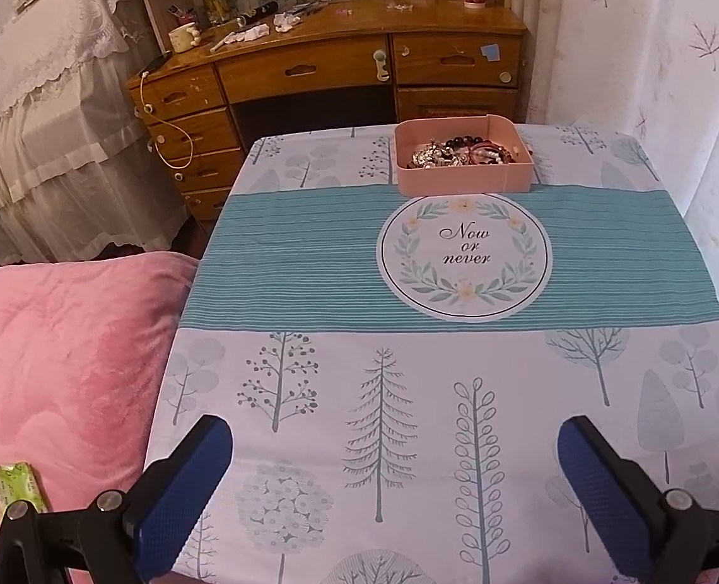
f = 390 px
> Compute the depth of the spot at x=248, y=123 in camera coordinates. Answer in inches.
44.3 in
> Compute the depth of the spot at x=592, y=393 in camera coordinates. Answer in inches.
12.4 in
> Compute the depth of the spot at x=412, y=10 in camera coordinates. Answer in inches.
36.0 in
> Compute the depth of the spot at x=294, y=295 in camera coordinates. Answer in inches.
17.3 in
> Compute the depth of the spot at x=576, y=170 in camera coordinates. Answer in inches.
19.7 in
